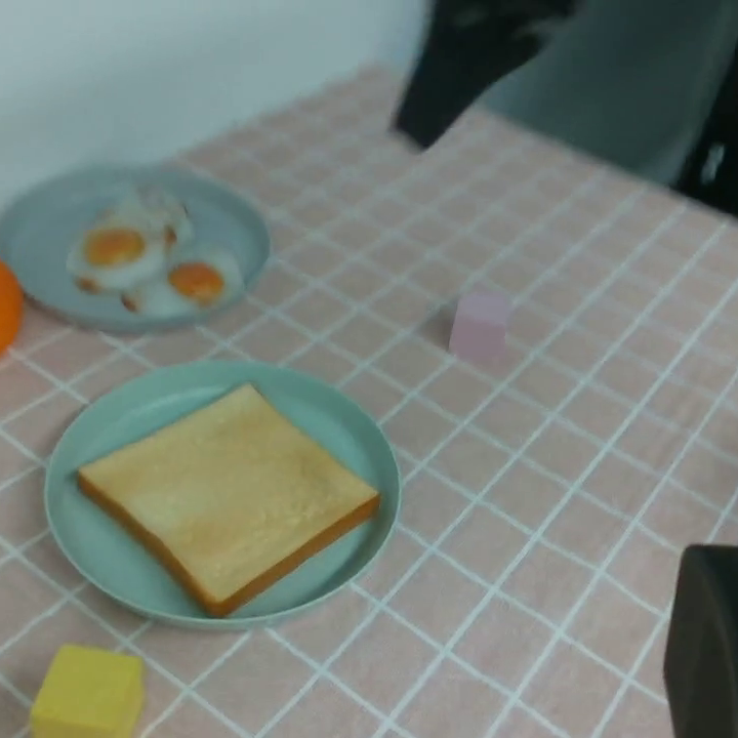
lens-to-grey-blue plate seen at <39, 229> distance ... 70 centimetres.
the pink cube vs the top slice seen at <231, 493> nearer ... The top slice.
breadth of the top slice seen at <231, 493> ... 11 centimetres.
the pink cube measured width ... 4 centimetres.
